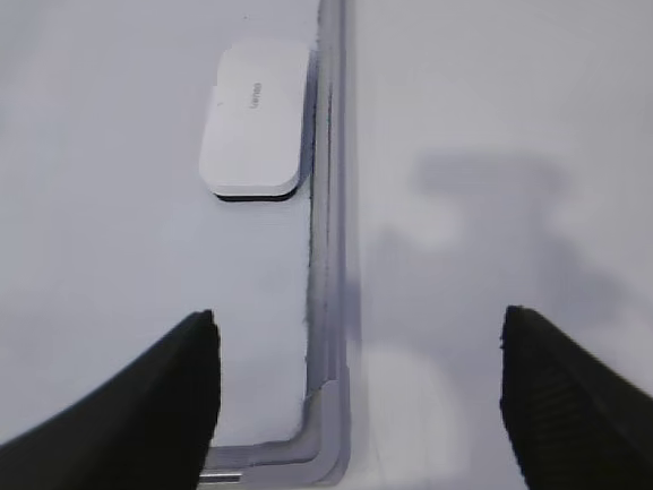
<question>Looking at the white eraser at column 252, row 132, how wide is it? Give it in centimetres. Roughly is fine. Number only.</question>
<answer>6</answer>
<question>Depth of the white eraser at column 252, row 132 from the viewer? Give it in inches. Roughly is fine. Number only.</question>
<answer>14</answer>
